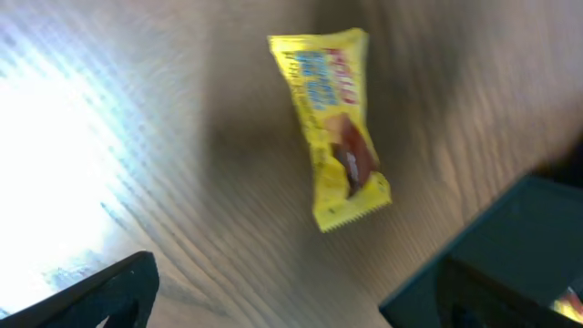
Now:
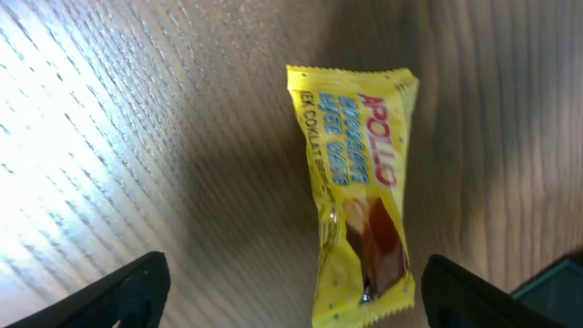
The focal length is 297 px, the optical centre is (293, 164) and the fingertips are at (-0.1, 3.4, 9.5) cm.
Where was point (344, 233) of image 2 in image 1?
[329, 152]
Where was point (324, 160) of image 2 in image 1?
[305, 95]
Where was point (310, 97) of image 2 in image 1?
[290, 54]
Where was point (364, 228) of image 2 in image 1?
[340, 137]
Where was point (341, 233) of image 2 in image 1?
[327, 154]
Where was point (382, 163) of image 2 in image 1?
[346, 90]
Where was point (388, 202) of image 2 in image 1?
[353, 115]
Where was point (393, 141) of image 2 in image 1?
[352, 75]
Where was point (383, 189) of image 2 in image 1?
[348, 106]
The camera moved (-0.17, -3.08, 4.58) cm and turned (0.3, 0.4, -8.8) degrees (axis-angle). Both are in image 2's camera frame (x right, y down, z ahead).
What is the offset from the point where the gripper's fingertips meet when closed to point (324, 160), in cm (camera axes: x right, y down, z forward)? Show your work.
Match in image 1: (305, 95)
Lens distortion: small
With the camera's turn undone = (305, 95) rotated by (-0.3, -0.4, 8.8) degrees = (313, 99)
Disparity in y = 99 - 160 = -61 px
Pixels from centre = 99 - 164 = -65 px
Depth = (focal length * move down - pixels from centre * move ahead) / disparity = (297 * (-3.08) - (-65) * 4.58) / (-61) = (-914.76 - (-297.7)) / (-61) = -617.06 / (-61) = 10.1 cm
Right of the camera = (x - centre x) * depth / focal length = (324 - 293) * 10.1 / 297 = 1.1 cm
Down from the camera = (y - centre y) * depth / focal length = (160 - 164) * 10.1 / 297 = -0.1 cm
Offset = (right, down, depth) - fingertips = (1.1, -0.1, 10.1) - (-0.1, 3.4, 9.5) = (1.2, -3.5, 0.6) cm
Would the fingertips close on that exact spot? no
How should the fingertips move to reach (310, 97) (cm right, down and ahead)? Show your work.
Match in image 1: (290, 54)
Lens distortion: small
With the camera's turn undone = (290, 54) rotated by (-0.3, -0.4, 8.8) degrees = (305, 56)
Disparity in y = 56 - 97 = -41 px
Pixels from centre = 56 - 164 = -108 px
Depth = (focal length * move down - pixels from centre * move ahead) / disparity = (297 * (-3.08) - (-108) * 4.58) / (-41) = (-914.76 - (-494.64)) / (-41) = -420.12 / (-41) = 10.2 cm
Right of the camera = (x - centre x) * depth / focal length = (310 - 293) * 10.2 / 297 = 0.6 cm
Down from the camera = (y - centre y) * depth / focal length = (97 - 164) * 10.2 / 297 = -2.3 cm
Offset = (right, down, depth) - fingertips = (0.6, -2.3, 10.2) - (-0.1, 3.4, 9.5) = (0.7, -5.7, 0.7) cm
Would the fingertips close on that exact spot? no
